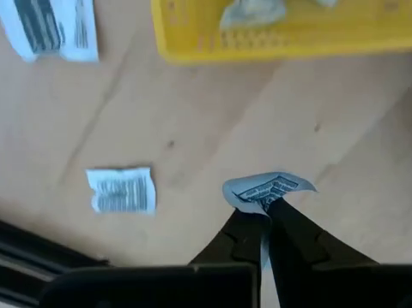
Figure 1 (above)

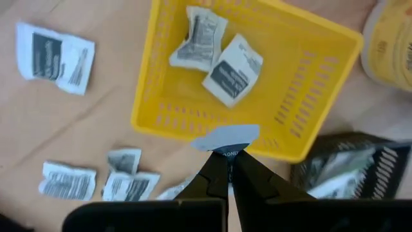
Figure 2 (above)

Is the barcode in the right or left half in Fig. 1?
left
